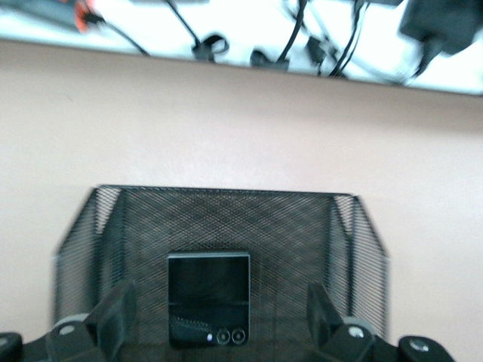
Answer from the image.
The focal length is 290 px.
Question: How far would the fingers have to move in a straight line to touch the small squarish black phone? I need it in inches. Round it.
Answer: 5 in

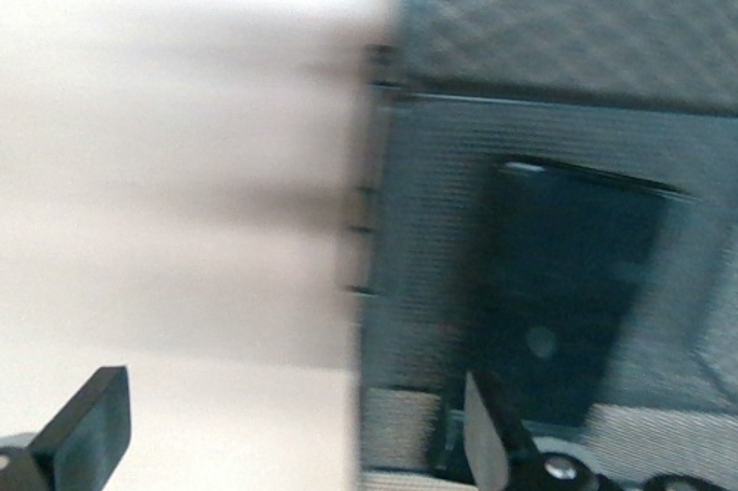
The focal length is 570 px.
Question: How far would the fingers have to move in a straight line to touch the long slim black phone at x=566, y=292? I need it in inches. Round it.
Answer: 6 in

